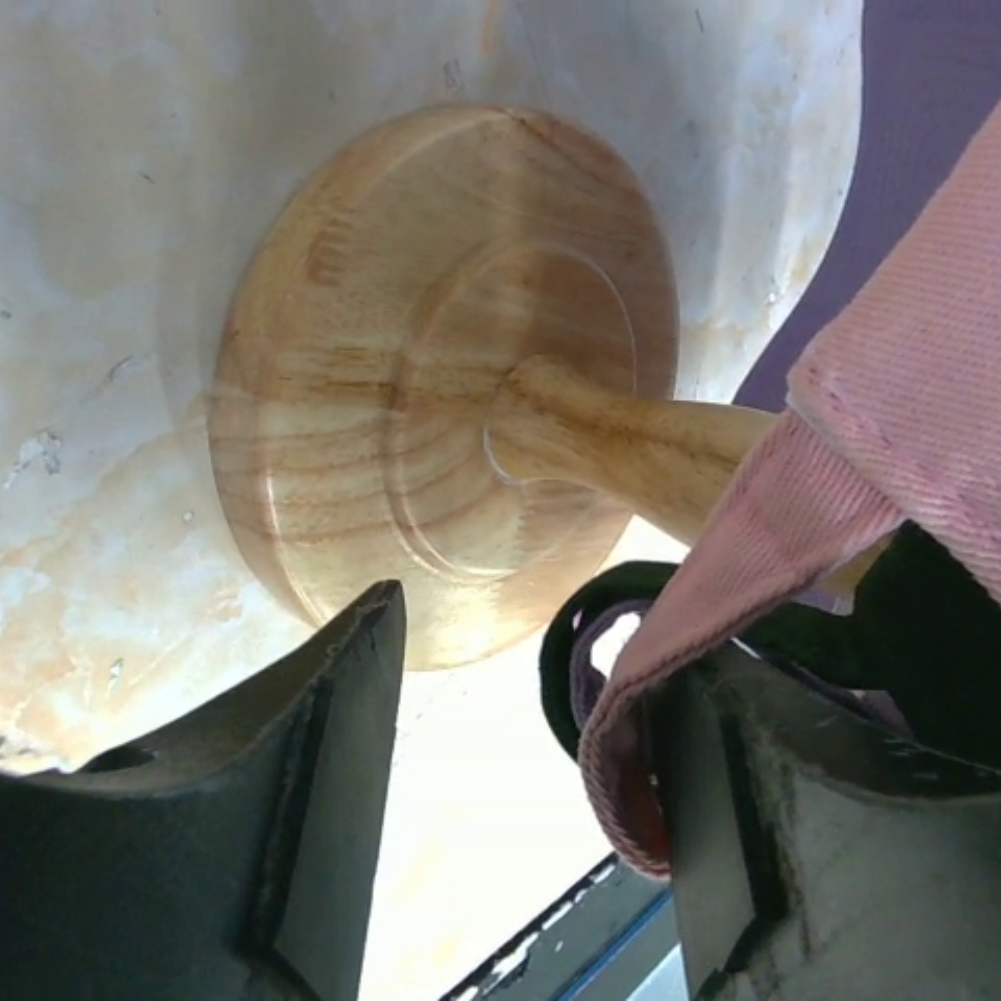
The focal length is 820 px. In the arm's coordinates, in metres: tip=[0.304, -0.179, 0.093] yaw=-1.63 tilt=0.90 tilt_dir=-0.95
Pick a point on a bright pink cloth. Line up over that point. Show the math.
Bright pink cloth: pixel (989, 397)
Spot straight below the gripper: (342, 517)
Gap right in the picture ≈ 0.002 m
Gap up in the picture ≈ 0.050 m
Picture right, in the arm's axes = (cos(yaw), sin(yaw)) = (cos(-1.63), sin(-1.63)) = (-0.059, -0.998)
Picture up, in the arm's axes = (-sin(yaw), cos(yaw)) = (0.998, -0.059)
Move = gap right · picture right + gap up · picture up = 0.002 · (-0.059, -0.998) + 0.050 · (0.998, -0.059) = (0.050, -0.005) m
New position = tip + move = (0.304, -0.179) + (0.050, -0.005) = (0.354, -0.184) m
Length of the move = √(0.050² + (-0.005)²) = 0.050 m
Lined up to begin with (within 0.02 m)? 0.050 ≥ 0.02, so no
